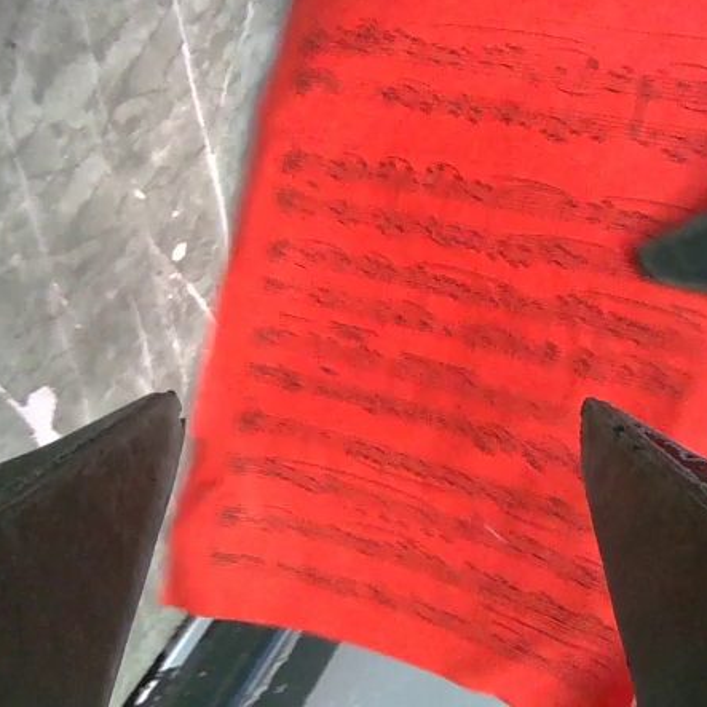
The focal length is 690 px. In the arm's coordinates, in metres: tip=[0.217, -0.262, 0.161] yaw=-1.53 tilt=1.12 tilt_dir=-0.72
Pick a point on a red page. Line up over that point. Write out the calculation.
Red page: pixel (535, 91)
Where the gripper would land: (31, 330)
Offset right in the picture ≈ 0.127 m
Offset up in the picture ≈ 0.084 m
Picture right, in the arm's axes = (cos(yaw), sin(yaw)) = (cos(-1.53), sin(-1.53)) = (0.041, -0.999)
Picture up, in the arm's axes = (-sin(yaw), cos(yaw)) = (0.999, 0.041)
Move = offset right * picture right + offset up * picture up = 0.127 * (0.041, -0.999) + 0.084 * (0.999, 0.041) = (0.089, -0.123) m
New position = tip + move = (0.217, -0.262) + (0.089, -0.123) = (0.306, -0.385) m
Distance to move = sqrt(0.089^2 + (-0.123)^2) = 0.152 m
Lined up already (within 0.02 m)? 0.152 >= 0.02, so no
